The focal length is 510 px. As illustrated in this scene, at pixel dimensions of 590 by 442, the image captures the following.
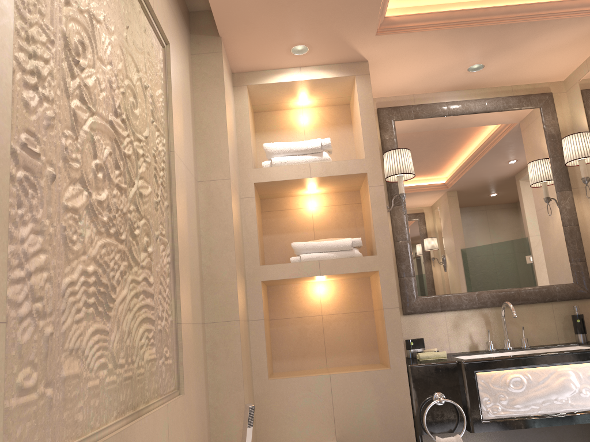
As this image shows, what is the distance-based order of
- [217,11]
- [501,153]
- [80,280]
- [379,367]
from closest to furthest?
[80,280], [217,11], [379,367], [501,153]

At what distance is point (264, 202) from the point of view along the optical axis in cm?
308

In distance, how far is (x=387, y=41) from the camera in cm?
266

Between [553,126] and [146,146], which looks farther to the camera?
[553,126]

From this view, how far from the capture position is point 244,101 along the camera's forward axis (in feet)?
9.23

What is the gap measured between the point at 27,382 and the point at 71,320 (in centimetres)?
18

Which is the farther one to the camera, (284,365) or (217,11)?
(284,365)

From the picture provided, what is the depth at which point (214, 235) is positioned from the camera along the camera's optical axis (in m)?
2.29

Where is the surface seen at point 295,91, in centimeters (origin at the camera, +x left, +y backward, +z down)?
(0, -295, -75)

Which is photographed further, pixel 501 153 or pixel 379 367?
pixel 501 153

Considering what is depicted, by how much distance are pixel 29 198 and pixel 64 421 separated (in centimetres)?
42

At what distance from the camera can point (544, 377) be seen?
8.11 feet

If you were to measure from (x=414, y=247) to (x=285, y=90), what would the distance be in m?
1.22

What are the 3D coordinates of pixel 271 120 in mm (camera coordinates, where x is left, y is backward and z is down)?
(145, -3186, -627)

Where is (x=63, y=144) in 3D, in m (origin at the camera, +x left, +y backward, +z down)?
(0.48, -1.05, -0.16)

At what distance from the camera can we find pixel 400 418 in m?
2.47

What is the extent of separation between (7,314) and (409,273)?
8.33 feet

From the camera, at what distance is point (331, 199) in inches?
121

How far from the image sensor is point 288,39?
2564 millimetres

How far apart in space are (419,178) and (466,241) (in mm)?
480

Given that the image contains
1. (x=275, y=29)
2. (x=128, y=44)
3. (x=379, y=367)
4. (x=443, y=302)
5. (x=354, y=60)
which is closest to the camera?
(x=128, y=44)

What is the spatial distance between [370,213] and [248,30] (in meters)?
1.11

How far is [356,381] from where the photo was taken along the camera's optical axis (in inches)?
98.7
